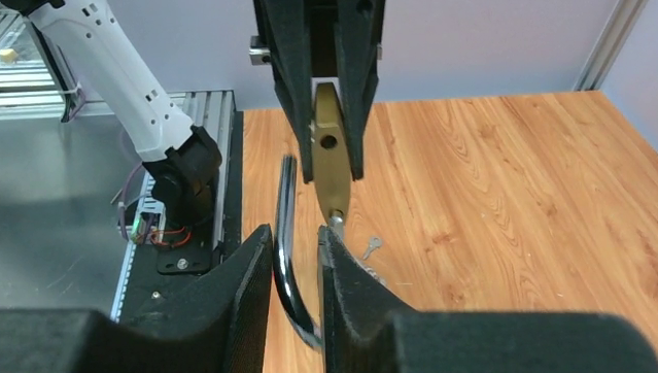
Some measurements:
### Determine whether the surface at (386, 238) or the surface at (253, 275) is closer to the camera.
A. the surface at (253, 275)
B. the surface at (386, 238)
A

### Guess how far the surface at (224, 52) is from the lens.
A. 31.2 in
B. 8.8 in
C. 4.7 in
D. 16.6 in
A

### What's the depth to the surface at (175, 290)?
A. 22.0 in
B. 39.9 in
A

